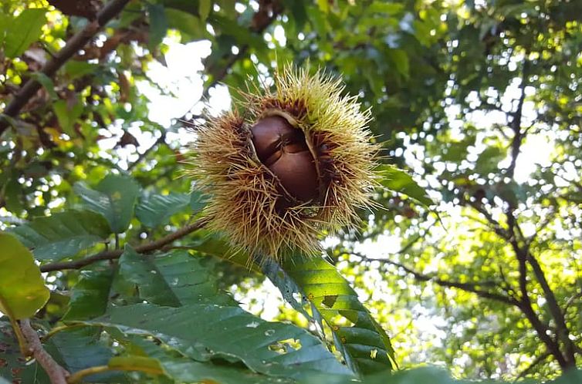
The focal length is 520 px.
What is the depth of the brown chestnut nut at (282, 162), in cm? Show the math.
Endpoints: (268, 116), (304, 202)
Real size: about 3.5 cm
Size in the image = sqrt((304 - 268)^2 + (202 - 116)^2) = 93 px
Distance from the camera = focal length * real size / size in the image = 520 * 3.5 / 93 = 19.6 cm
